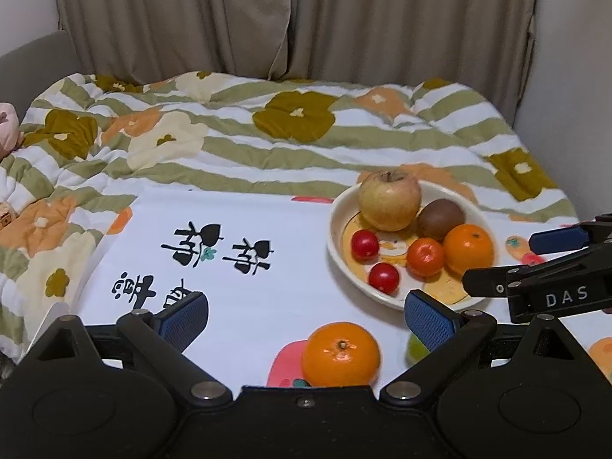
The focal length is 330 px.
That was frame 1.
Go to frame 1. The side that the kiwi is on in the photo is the right.
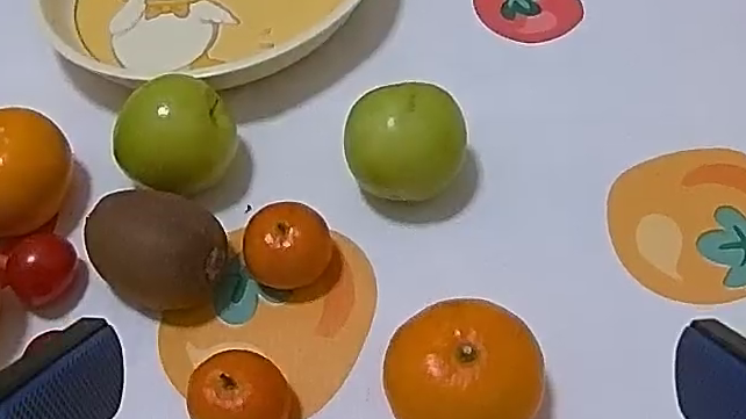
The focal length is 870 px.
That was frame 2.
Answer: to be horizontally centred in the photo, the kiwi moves right.
